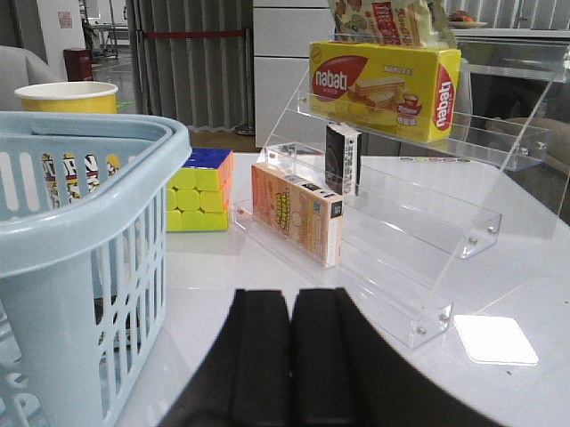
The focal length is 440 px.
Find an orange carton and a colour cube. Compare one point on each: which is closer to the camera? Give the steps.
Orange carton: at (390, 89), depth ≈ 47.3 cm
Colour cube: at (199, 190), depth ≈ 55.5 cm
Comparison: 47.3 < 55.5
Closer: orange carton
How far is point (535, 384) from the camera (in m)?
0.346
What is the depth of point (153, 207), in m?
0.316
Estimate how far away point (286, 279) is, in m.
0.479
